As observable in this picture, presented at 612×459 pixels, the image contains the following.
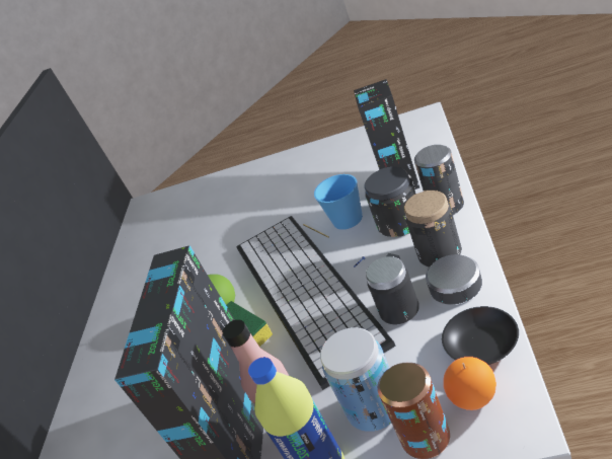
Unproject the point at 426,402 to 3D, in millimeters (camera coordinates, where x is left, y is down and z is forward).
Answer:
(-143, 206, 779)

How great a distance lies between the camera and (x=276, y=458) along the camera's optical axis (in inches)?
36.29

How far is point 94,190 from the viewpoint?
4.925 feet

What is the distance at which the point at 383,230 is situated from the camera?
1192mm

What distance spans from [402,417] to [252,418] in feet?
0.81

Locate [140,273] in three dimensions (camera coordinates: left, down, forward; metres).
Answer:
(0.352, 0.093, 1.395)

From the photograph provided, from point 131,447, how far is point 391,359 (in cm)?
43.1

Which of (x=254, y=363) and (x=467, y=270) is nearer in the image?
(x=254, y=363)

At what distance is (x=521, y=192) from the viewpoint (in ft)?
8.25

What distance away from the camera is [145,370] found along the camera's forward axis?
2.362 feet

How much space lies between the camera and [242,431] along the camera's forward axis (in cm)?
89.2

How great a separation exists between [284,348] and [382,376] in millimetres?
300

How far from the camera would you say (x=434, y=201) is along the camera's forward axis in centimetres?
105.0

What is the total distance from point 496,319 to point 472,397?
16.2 cm

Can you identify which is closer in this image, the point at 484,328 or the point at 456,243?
the point at 484,328

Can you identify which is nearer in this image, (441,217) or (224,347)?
(224,347)

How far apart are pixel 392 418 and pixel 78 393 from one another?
24.85 inches

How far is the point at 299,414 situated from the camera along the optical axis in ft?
2.54

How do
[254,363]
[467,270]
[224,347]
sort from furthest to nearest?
[467,270] → [224,347] → [254,363]

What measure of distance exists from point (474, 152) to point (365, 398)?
7.023 feet

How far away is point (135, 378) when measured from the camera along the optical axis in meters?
0.72

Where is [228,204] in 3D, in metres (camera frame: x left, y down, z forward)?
(0.175, -0.057, 1.485)

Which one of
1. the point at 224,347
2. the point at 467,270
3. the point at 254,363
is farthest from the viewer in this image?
the point at 467,270
